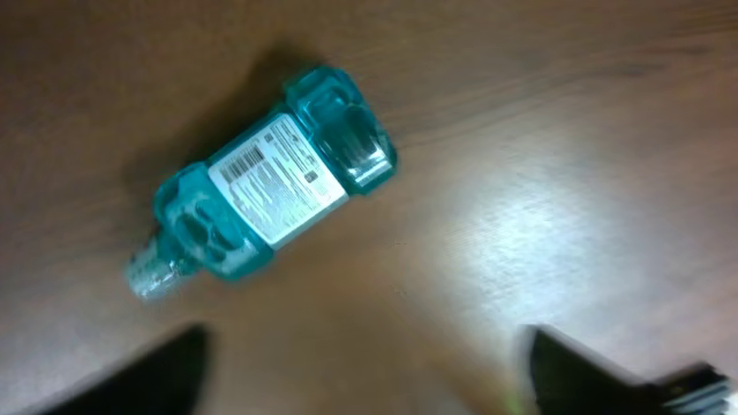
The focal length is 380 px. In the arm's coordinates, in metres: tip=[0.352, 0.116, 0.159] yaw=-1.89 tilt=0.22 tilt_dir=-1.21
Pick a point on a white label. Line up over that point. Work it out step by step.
White label: pixel (272, 178)
Where the gripper would land: (326, 200)
Gap right in the image ≈ -0.031 m
Gap up in the image ≈ 0.014 m
Image right, in the arm's axes = (cos(yaw), sin(yaw)) = (cos(-1.89), sin(-1.89)) = (-0.314, -0.949)
Image up, in the arm's axes = (-sin(yaw), cos(yaw)) = (0.949, -0.314)
Move = gap right × image right + gap up × image up = -0.031 × (-0.314, -0.949) + 0.014 × (0.949, -0.314) = (0.023, 0.025) m
Goal = tip + move = (0.352, 0.116) + (0.023, 0.025) = (0.375, 0.141) m
Distance to move = √(0.023² + 0.025²) = 0.034 m
Lined up to begin with (within 0.02 m)? 0.034 ≥ 0.02, so no
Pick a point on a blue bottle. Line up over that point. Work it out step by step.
Blue bottle: pixel (245, 200)
Where the gripper would land: (326, 200)
Gap right in the image ≈ -0.046 m
Gap up in the image ≈ 0.003 m
Image right, in the arm's axes = (cos(yaw), sin(yaw)) = (cos(-1.89), sin(-1.89)) = (-0.314, -0.949)
Image up, in the arm's axes = (-sin(yaw), cos(yaw)) = (0.949, -0.314)
Move = gap right × image right + gap up × image up = -0.046 × (-0.314, -0.949) + 0.003 × (0.949, -0.314) = (0.017, 0.043) m
Goal = tip + move = (0.352, 0.116) + (0.017, 0.043) = (0.369, 0.159) m
Distance to move = √(0.017² + 0.043²) = 0.046 m
Lined up to begin with (within 0.02 m)? 0.046 ≥ 0.02, so no
